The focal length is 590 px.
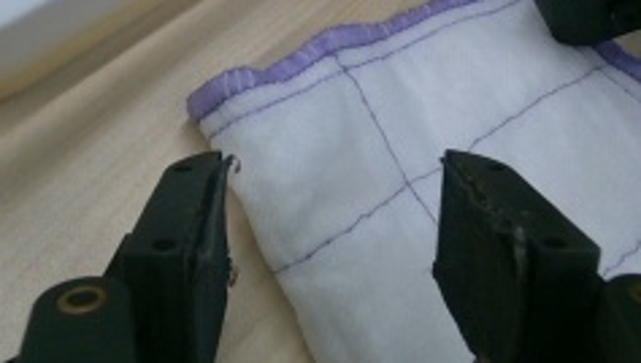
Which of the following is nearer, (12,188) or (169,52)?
(12,188)

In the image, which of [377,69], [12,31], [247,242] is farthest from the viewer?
[377,69]

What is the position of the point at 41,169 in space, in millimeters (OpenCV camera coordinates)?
(-62, -3, 127)

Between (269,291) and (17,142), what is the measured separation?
0.215ft

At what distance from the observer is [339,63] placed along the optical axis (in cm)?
15.5

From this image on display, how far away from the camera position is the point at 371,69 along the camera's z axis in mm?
158

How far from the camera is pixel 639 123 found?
179 millimetres

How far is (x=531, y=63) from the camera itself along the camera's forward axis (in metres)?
0.178

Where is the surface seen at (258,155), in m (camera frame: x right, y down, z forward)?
(-0.014, -0.006, 0.134)

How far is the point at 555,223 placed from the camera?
2.95 inches

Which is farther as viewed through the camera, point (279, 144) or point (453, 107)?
point (453, 107)

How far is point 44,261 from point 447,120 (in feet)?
0.346

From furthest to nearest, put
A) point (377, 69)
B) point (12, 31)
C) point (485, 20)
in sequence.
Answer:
point (485, 20), point (377, 69), point (12, 31)

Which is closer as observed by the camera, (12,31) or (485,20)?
(12,31)

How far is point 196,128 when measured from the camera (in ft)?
0.465

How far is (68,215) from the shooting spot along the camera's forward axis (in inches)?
4.92

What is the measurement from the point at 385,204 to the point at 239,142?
0.038 m

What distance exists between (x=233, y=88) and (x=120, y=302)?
0.081 metres

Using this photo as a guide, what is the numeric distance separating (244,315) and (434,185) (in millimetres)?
56

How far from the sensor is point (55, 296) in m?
0.067

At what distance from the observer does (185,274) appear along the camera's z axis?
70 mm

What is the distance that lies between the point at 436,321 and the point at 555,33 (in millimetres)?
102

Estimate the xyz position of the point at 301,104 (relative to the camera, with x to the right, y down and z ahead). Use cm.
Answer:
(-0.5, -1.9, 14.5)
